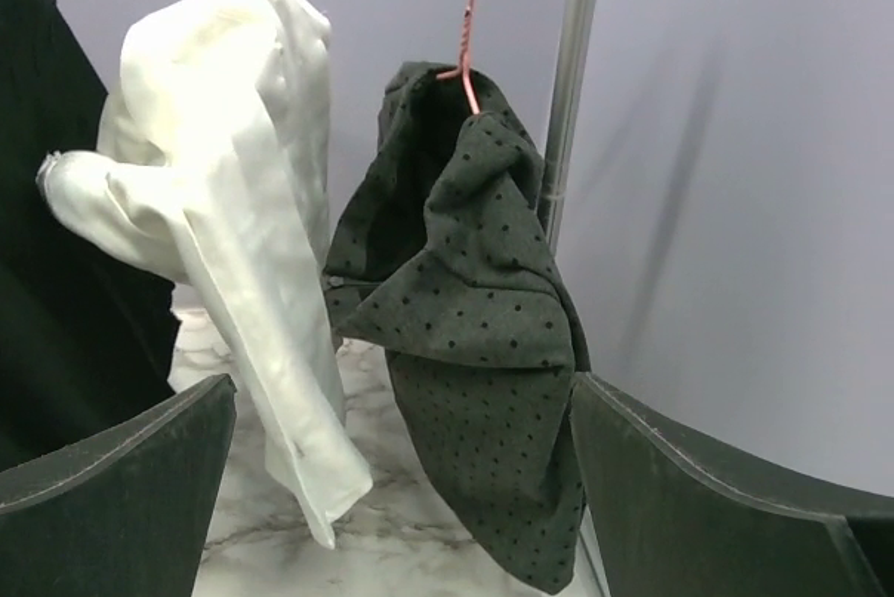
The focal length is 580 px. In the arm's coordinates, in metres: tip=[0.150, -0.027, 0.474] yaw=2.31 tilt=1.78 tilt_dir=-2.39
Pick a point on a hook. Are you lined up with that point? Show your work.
Hook: at (465, 64)
Where the gripper would land if it went straight down: below the image
Error right in the image ≈ 0.035 m
Error up in the image ≈ 0.319 m
Image right, in the arm's axes = (cos(yaw), sin(yaw)) = (cos(2.31), sin(2.31)) = (-0.674, 0.739)
Image up, in the arm's axes = (-sin(yaw), cos(yaw)) = (-0.739, -0.674)
Move = error right × image right + error up × image up = 0.035 × (-0.674, 0.739) + 0.319 × (-0.739, -0.674) = (-0.259, -0.189) m
Goal = tip + move = (0.150, -0.027) + (-0.259, -0.189) = (-0.109, -0.216) m
Distance to move = √((-0.259)² + (-0.189)²) = 0.321 m
Lined up (within 0.02 m)? 0.321 ≥ 0.02, so no
